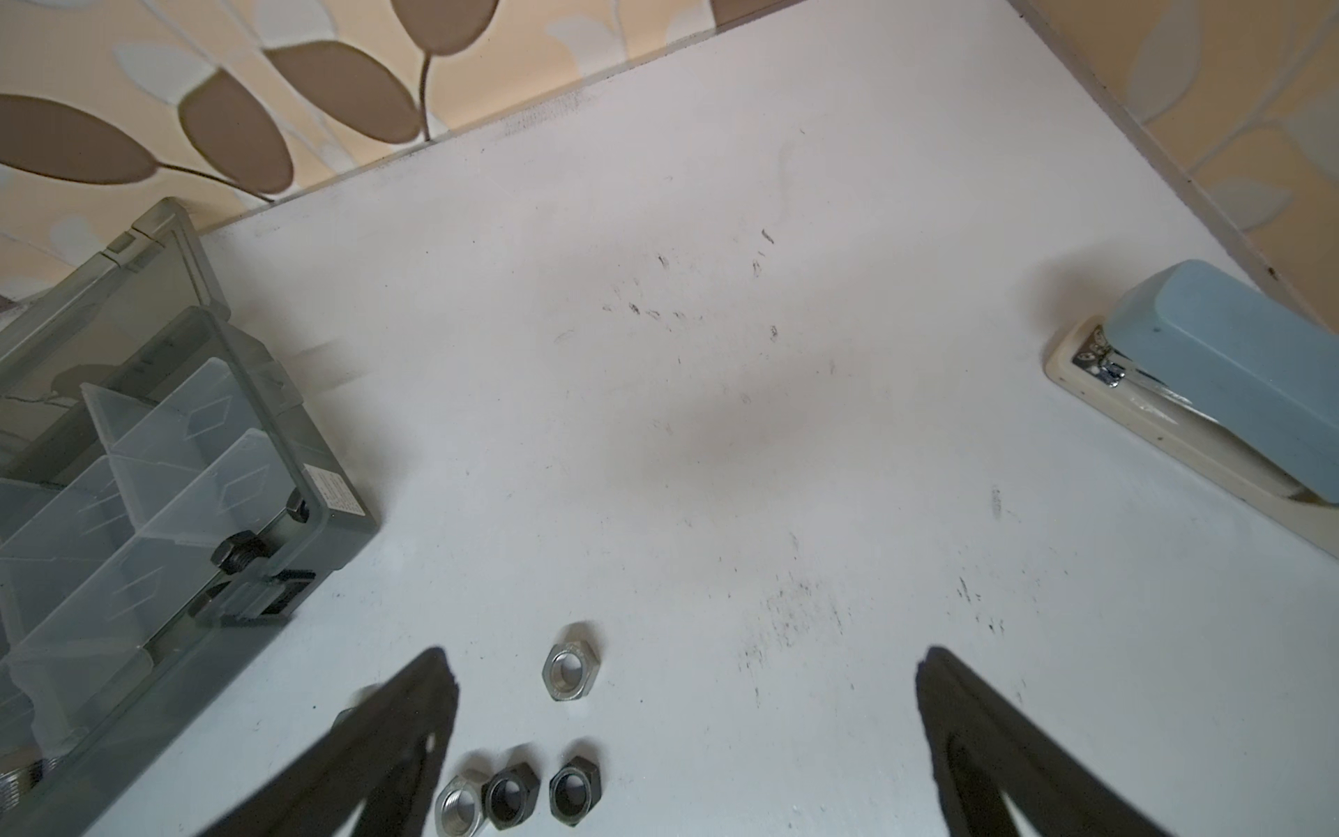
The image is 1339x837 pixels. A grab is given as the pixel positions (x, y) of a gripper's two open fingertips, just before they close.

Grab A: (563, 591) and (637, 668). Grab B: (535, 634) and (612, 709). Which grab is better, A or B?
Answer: B

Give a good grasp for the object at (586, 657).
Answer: [[566, 619], [580, 726]]

